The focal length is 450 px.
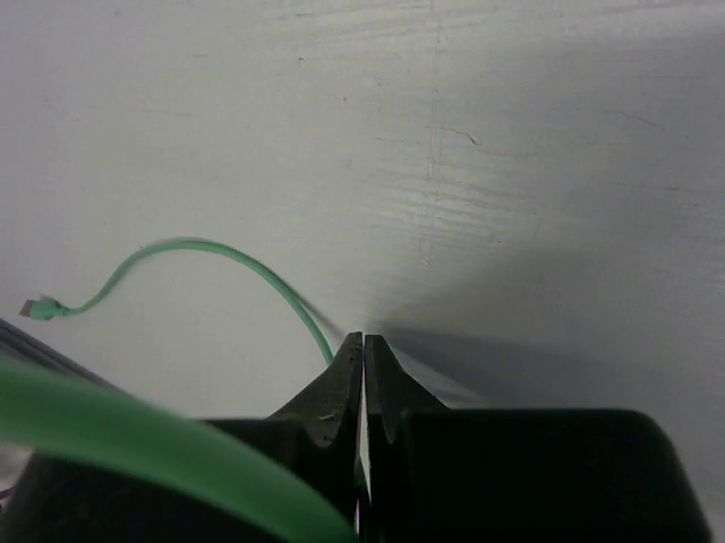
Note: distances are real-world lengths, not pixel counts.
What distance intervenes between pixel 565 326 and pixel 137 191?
19.1 centimetres

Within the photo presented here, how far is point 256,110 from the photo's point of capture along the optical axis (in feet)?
0.494

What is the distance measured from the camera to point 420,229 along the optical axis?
132mm

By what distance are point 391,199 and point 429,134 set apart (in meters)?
0.023

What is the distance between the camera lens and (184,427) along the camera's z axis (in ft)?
0.113

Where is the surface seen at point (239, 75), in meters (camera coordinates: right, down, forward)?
(-0.043, -0.067, 0.149)

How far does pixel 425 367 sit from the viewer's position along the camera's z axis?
14.9 centimetres

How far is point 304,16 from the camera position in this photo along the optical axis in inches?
5.05

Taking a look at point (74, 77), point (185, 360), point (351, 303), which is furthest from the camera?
point (185, 360)

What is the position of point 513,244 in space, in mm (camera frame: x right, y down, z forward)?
(39, -8, 118)

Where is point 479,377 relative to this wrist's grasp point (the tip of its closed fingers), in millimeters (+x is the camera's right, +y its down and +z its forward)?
(37, 9, -10)

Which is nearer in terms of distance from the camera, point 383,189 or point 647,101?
point 647,101

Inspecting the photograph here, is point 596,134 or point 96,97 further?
point 96,97

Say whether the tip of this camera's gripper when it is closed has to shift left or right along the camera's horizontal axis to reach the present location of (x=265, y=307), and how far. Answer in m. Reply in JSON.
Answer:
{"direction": "left", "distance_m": 0.040}

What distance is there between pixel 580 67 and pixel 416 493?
98mm

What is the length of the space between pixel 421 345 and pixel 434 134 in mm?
67

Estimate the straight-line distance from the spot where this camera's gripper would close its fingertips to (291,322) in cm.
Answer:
4.2

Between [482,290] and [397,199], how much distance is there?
0.036 m

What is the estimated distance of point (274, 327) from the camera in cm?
18.6

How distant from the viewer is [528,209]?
0.113 m

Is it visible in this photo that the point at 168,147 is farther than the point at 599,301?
Yes

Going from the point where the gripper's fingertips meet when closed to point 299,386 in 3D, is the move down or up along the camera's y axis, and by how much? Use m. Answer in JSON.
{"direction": "down", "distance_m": 0.025}

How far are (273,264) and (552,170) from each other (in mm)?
107

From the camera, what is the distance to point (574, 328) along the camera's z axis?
0.117 m

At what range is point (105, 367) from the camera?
0.305 meters

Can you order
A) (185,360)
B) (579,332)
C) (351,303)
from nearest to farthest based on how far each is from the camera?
(579,332) → (351,303) → (185,360)

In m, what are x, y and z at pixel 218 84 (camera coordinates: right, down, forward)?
(-0.053, -0.067, 0.156)
